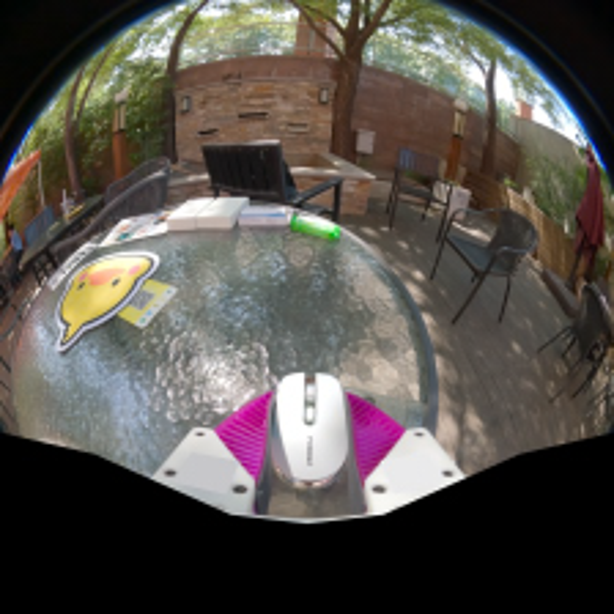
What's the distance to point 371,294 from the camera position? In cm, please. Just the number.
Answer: 31.2
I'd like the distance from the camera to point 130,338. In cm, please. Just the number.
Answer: 22.5
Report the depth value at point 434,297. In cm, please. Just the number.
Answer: 150.3
